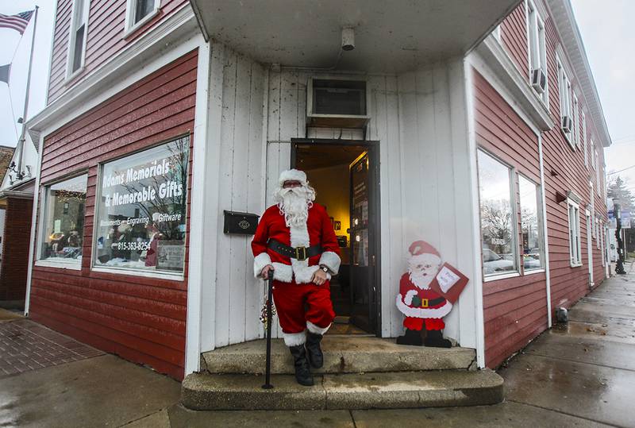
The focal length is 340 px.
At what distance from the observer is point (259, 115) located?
386cm

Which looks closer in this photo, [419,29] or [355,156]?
[419,29]

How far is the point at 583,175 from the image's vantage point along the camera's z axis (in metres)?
10.8

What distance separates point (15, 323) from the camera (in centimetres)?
574

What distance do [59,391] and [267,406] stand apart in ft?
6.59

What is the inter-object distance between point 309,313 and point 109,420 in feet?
5.64

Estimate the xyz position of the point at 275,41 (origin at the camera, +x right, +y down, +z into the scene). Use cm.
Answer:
(-42, -175, 347)

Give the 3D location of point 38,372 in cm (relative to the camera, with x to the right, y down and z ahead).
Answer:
(-292, 166, 359)

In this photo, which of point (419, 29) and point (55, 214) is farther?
point (55, 214)

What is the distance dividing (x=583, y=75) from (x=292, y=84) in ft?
36.9

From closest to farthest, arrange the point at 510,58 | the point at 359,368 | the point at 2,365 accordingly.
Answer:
the point at 359,368
the point at 2,365
the point at 510,58

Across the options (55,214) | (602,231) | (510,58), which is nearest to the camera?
(510,58)

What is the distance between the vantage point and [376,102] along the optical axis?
4.03 metres

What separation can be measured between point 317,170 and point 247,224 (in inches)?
187

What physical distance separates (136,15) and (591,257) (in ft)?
45.3

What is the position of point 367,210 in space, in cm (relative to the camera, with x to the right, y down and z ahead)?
(60, -5, 409)

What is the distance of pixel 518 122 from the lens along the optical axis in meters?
5.34

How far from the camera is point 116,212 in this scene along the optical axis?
15.4 ft

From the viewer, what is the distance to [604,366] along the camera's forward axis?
390 cm

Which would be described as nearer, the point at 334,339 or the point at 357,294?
the point at 334,339

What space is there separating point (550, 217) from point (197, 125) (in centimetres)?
657

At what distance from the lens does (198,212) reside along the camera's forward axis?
3268mm

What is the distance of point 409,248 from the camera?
377 cm
